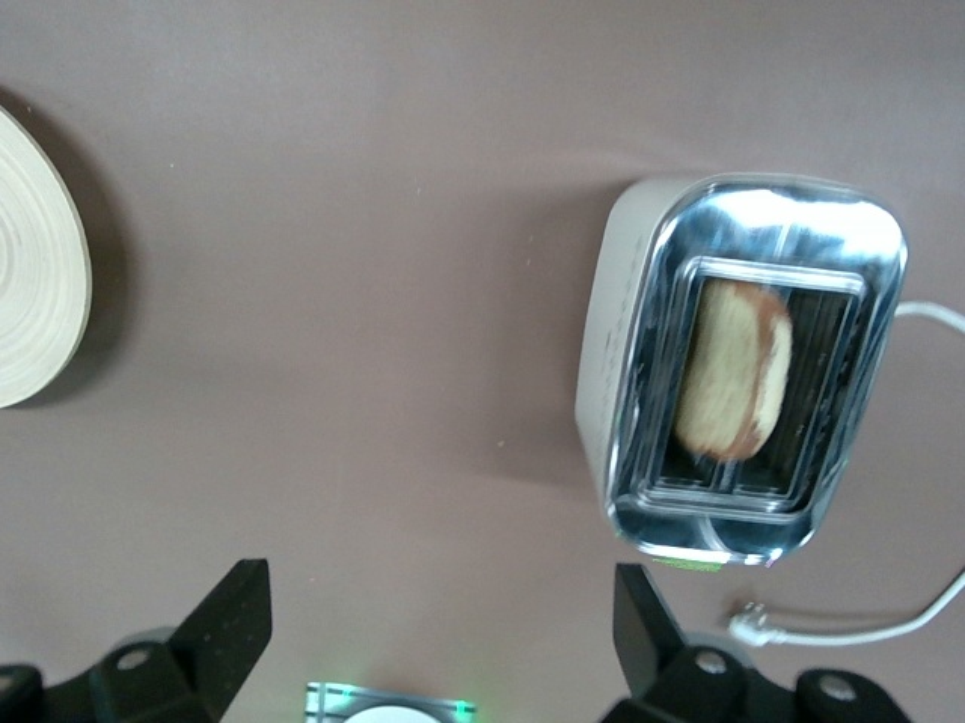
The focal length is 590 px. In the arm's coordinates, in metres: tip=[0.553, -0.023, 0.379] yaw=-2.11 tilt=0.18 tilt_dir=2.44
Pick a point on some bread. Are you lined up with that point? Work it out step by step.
Bread: at (739, 360)
Spot straight below the gripper: (482, 309)
Error right in the image ≈ 0.152 m
Error up in the image ≈ 0.011 m, after correcting for the viewing angle (in raw pixels, the point is below the landing spot)
Image right, in the arm's axes = (cos(yaw), sin(yaw)) = (cos(-2.11), sin(-2.11)) = (-0.513, -0.858)
Image up, in the arm's axes = (-sin(yaw), cos(yaw)) = (0.858, -0.513)
Move = error right · image right + error up · image up = 0.152 · (-0.513, -0.858) + 0.011 · (0.858, -0.513) = (-0.069, -0.136) m
Target = tip + move = (0.553, -0.023) + (-0.069, -0.136) = (0.484, -0.159) m
Distance to move = √((-0.069)² + (-0.136)²) = 0.153 m
Lined up (within 0.02 m)? 0.153 ≥ 0.02, so no
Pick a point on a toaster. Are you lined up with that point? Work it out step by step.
Toaster: at (819, 244)
Spot straight below the gripper: (482, 309)
Error right in the image ≈ 0.197 m
Error up in the image ≈ 0.074 m
Image right, in the arm's axes = (cos(yaw), sin(yaw)) = (cos(-2.11), sin(-2.11)) = (-0.513, -0.858)
Image up, in the arm's axes = (-sin(yaw), cos(yaw)) = (0.858, -0.513)
Move = error right · image right + error up · image up = 0.197 · (-0.513, -0.858) + 0.074 · (0.858, -0.513) = (-0.038, -0.207) m
Target = tip + move = (0.553, -0.023) + (-0.038, -0.207) = (0.515, -0.230) m
Distance to move = √((-0.038)² + (-0.207)²) = 0.210 m
Lined up (within 0.02 m)? 0.210 ≥ 0.02, so no
